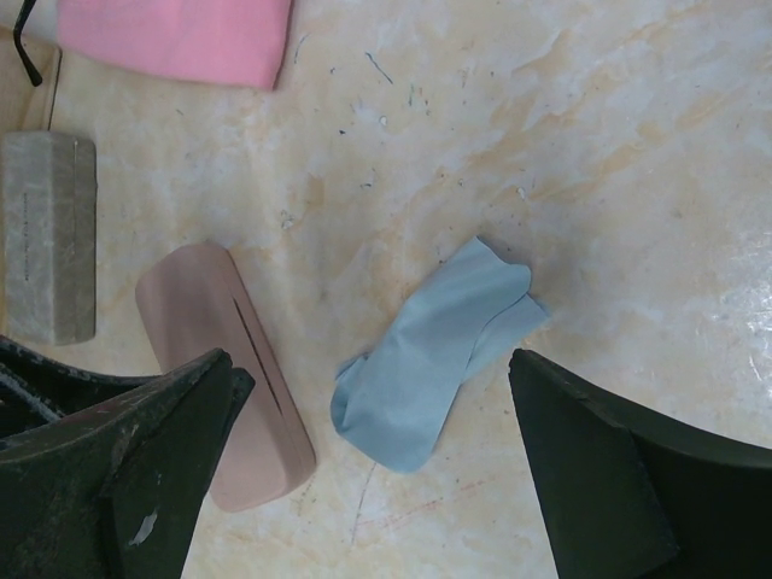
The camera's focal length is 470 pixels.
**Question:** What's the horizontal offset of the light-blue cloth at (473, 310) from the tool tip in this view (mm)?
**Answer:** Right 46 mm

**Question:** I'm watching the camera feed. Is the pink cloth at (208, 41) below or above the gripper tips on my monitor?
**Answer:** Above

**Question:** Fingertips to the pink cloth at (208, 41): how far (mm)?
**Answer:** Approx. 235 mm

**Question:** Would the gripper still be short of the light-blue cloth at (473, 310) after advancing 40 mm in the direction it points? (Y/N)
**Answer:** Y

